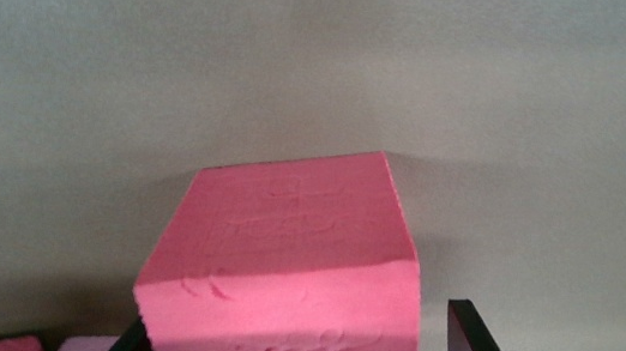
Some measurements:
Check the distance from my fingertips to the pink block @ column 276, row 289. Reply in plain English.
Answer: The pink block @ column 276, row 289 lies roughly 7.2 cm from the fingertips.
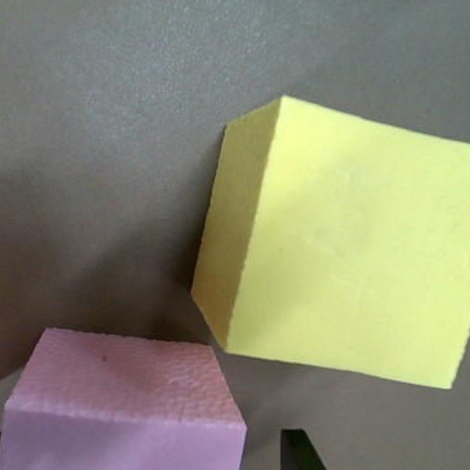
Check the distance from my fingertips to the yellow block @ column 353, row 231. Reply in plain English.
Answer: The yellow block @ column 353, row 231 lies roughly 9.9 cm from the fingertips.
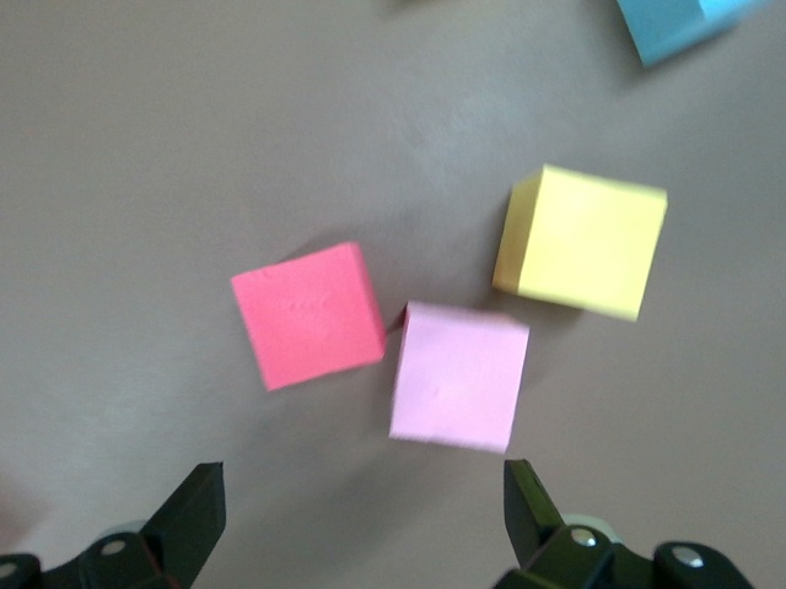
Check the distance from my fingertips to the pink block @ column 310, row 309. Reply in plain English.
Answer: The pink block @ column 310, row 309 lies roughly 9.5 cm from the fingertips.
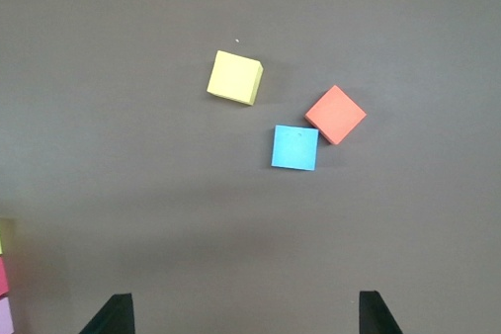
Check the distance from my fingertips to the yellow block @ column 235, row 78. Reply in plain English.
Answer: The yellow block @ column 235, row 78 lies roughly 41.9 cm from the fingertips.
